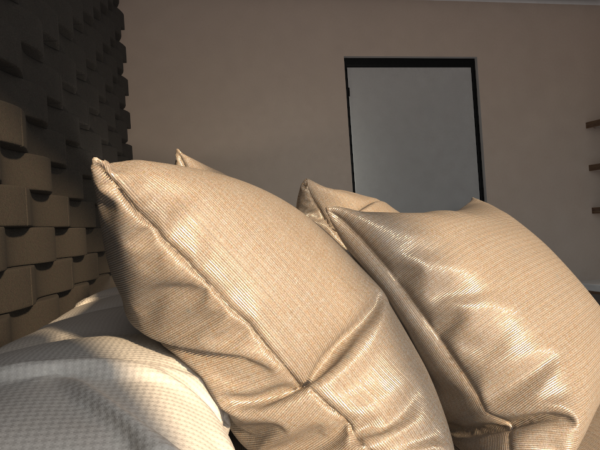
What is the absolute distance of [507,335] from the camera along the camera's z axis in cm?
73

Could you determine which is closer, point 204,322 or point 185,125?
point 204,322

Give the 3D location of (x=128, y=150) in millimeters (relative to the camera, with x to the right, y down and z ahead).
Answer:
(-1003, -440, 3352)

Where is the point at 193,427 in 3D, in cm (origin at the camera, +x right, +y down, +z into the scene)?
(-11, 20, 57)

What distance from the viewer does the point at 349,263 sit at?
2.57ft

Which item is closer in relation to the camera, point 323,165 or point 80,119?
point 80,119

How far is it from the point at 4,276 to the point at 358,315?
964 mm

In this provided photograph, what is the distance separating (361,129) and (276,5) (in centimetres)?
100

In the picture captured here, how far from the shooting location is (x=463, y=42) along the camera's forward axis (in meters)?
3.88

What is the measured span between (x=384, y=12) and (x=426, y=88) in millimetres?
604

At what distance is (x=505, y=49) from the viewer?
3.92 metres

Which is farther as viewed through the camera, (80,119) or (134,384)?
(80,119)

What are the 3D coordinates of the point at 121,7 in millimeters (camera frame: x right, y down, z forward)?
(-1121, -1371, 3577)

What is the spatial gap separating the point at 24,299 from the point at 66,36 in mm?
1116

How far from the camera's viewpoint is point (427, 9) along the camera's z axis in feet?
12.6

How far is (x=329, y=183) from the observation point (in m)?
3.74

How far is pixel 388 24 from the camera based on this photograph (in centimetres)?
381

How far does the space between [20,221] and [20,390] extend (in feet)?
3.01

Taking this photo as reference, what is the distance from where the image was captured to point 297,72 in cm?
372

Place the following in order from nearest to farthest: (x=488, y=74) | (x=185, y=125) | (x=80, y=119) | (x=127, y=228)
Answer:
1. (x=127, y=228)
2. (x=80, y=119)
3. (x=185, y=125)
4. (x=488, y=74)

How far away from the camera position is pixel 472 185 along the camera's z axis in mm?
3939

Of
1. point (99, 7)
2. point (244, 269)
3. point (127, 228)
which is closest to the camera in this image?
point (127, 228)

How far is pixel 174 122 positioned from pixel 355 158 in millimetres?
1215
